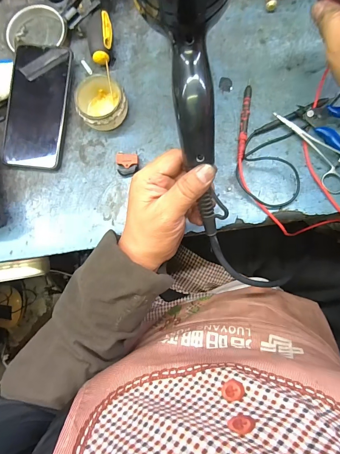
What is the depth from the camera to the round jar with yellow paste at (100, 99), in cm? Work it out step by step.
Opposite edges: (102, 74), (102, 131)
Actual size parallel to the image plane ≈ 7.3 cm
Size in pixels = 131 - 74 = 57 px
Focal length ≈ 280 px
Distance from the camera = focal length · actual size / size in pixels = 280 · 7.3 / 57 = 35.9 cm
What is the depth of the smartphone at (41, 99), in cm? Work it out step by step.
Opposite edges: (44, 46), (30, 168)
Actual size parallel to the image plane ≈ 16.0 cm
Size in pixels = √((44 - 30)² + (168 - 46)²) = 123 px
Distance from the camera = focal length · actual size / size in pixels = 280 · 16.0 / 123 = 36.4 cm
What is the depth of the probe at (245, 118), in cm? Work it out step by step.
Opposite edges: (248, 85), (240, 161)
Actual size parallel to the image plane ≈ 9.9 cm
Size in pixels = √((248 - 240)² + (161 - 85)²) = 76 px
Distance from the camera = focal length · actual size / size in pixels = 280 · 9.9 / 76 = 36.5 cm
